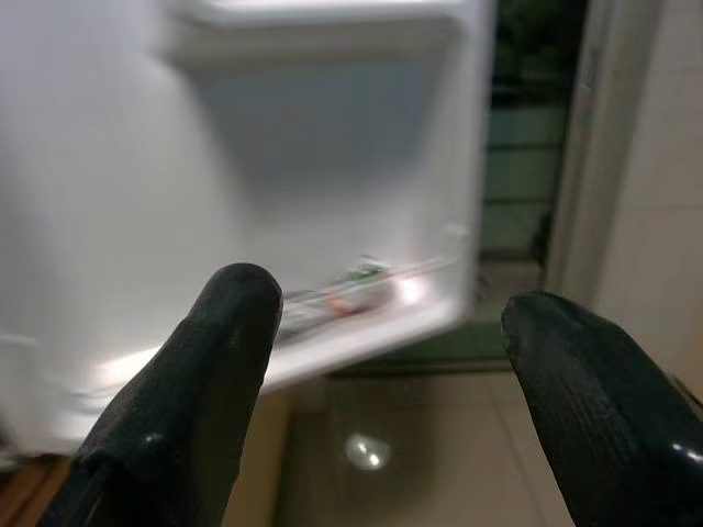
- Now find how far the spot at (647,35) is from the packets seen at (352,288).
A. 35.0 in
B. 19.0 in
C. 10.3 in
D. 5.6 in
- A. 35.0 in
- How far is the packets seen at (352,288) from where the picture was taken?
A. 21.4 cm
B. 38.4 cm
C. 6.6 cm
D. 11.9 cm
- B. 38.4 cm
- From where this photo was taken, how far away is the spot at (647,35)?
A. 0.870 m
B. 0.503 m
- A. 0.870 m
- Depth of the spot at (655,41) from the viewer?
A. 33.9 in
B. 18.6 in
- A. 33.9 in
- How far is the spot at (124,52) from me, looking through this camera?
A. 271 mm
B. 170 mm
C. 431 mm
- A. 271 mm
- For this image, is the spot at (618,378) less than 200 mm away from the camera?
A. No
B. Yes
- B. Yes
